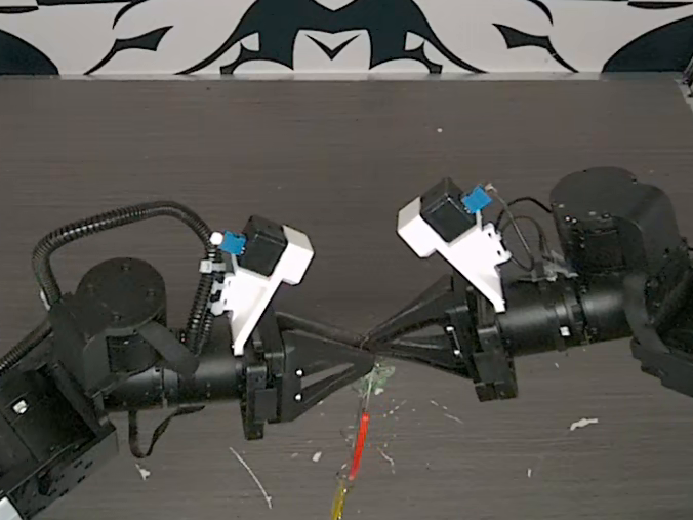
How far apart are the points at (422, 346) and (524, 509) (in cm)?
36.8
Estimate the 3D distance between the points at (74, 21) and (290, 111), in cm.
36.2
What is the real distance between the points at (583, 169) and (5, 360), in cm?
41.6
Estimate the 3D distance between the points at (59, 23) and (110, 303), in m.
0.804
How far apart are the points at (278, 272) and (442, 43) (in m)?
0.778
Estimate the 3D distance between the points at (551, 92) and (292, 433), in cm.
69.4
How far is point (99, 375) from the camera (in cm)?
50.2
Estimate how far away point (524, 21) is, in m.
1.200
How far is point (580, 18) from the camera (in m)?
1.194
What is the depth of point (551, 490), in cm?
83.9
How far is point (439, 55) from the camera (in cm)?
125.1
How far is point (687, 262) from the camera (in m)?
0.504
